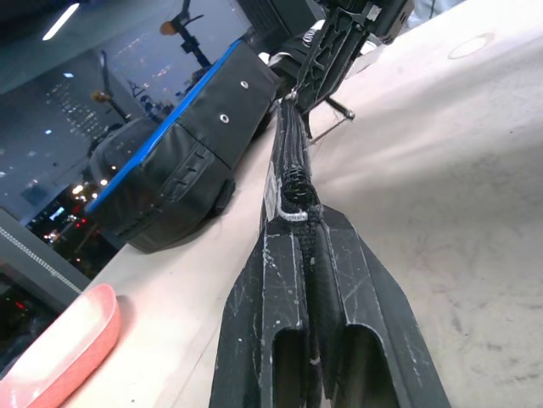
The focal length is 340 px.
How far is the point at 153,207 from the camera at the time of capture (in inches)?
15.76

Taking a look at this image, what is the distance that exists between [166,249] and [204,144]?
0.166 m

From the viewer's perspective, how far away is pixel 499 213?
181 mm

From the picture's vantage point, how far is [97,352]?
309 millimetres

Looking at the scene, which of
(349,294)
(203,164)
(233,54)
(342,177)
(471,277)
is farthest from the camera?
(233,54)

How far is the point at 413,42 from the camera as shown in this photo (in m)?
0.497

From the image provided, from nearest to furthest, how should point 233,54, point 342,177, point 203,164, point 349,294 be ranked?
point 349,294 → point 342,177 → point 203,164 → point 233,54

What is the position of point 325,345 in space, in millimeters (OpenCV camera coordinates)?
(10, 26, 63)

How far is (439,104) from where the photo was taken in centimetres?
30.9

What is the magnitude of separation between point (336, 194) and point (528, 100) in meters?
0.154

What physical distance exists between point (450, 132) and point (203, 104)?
303mm

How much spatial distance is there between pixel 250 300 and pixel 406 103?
0.351 metres

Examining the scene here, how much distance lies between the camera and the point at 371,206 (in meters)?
0.254

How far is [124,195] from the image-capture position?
1.308 feet

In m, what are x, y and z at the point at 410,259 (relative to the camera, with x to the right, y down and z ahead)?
(0.081, 0.031, 0.195)

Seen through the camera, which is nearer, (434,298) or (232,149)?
(434,298)

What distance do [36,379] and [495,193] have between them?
45.1cm

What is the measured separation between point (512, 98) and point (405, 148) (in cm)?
8.2

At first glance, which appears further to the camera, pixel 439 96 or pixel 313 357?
pixel 439 96

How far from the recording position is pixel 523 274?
150 mm

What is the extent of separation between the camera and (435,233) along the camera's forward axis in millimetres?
198

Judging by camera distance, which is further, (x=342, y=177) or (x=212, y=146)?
(x=212, y=146)

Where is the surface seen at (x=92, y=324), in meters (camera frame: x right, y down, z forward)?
(-0.212, 0.138, 0.392)
